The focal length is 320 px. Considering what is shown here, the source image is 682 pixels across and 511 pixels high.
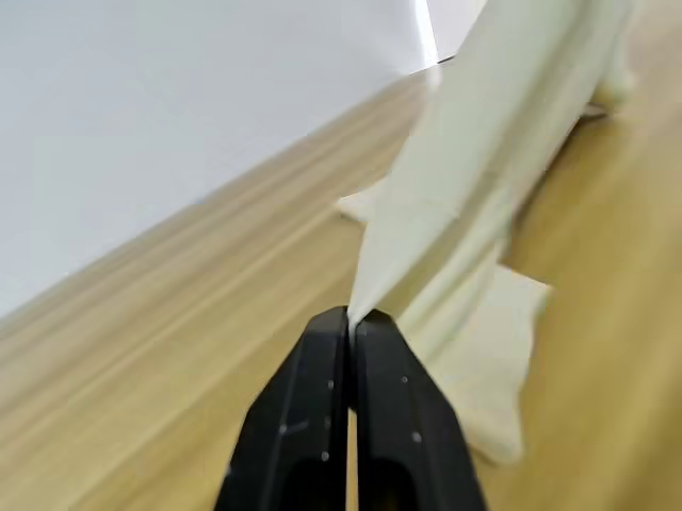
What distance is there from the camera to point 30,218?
484mm

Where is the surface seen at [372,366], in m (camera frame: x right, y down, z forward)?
(0.005, 0.019, 0.068)

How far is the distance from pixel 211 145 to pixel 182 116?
63 millimetres

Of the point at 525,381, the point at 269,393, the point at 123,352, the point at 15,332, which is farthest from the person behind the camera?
the point at 15,332

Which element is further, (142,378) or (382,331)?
(142,378)

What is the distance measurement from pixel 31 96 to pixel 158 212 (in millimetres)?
226

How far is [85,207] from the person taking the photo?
20.38 inches

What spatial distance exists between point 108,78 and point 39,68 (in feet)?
0.281

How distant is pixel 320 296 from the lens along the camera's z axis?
0.858ft

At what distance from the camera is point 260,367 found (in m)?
0.224

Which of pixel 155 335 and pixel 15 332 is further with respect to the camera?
pixel 15 332

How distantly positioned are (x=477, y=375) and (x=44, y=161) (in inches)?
25.52

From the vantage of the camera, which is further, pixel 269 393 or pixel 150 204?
pixel 150 204

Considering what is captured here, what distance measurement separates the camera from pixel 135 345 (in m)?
0.299

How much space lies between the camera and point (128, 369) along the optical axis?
0.897 feet

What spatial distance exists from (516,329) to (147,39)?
2.223 ft

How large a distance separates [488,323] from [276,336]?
15.0 centimetres

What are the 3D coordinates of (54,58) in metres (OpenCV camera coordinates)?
(-0.429, -0.324, 0.463)

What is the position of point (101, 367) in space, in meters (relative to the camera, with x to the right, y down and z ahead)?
(-0.220, 0.080, 0.289)

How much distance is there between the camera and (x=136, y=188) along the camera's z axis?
0.566 m

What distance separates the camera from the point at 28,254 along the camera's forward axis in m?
0.493

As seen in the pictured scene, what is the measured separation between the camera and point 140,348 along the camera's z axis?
293mm

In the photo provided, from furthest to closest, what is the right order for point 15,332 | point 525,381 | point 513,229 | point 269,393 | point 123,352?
point 15,332 → point 123,352 → point 513,229 → point 525,381 → point 269,393
